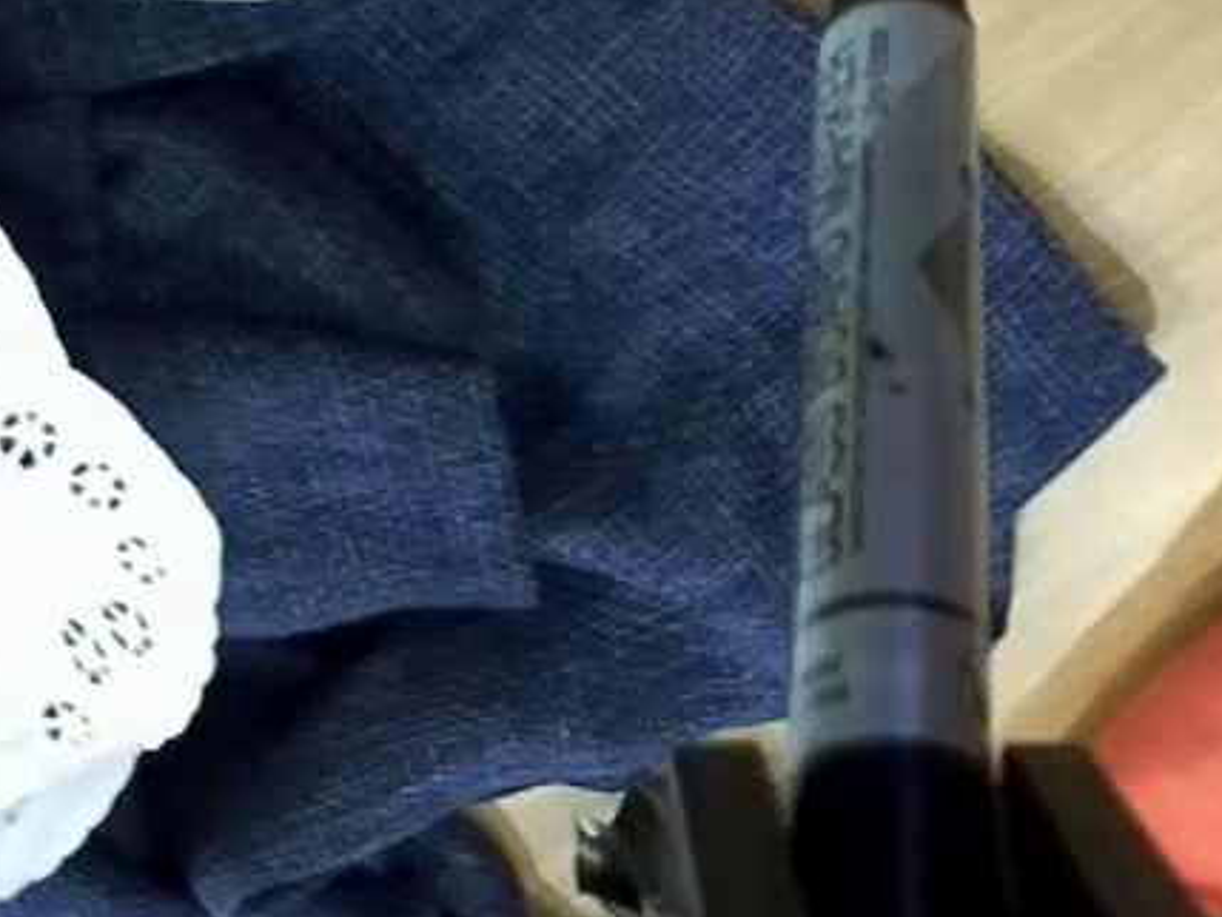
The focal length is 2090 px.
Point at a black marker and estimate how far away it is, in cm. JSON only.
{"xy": [890, 753], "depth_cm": 16.4}
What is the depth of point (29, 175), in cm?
40.4
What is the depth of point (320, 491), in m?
0.45
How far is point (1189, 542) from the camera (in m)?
0.50
